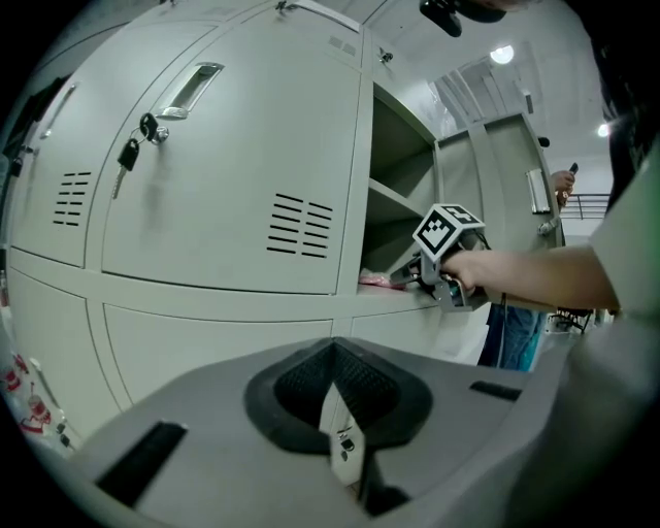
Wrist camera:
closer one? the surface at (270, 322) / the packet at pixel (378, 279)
The surface at (270, 322).
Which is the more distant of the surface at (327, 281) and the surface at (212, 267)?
The surface at (327, 281).
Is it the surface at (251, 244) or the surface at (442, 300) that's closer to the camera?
The surface at (251, 244).
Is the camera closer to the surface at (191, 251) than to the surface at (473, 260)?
Yes.
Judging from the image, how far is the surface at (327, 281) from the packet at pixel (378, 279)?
202 mm.
